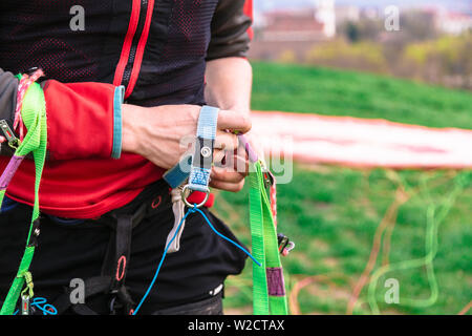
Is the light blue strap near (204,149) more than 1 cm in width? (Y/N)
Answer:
Y.
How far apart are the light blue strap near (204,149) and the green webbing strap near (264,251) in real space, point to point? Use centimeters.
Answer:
17 cm.
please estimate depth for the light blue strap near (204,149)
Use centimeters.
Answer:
129 cm.
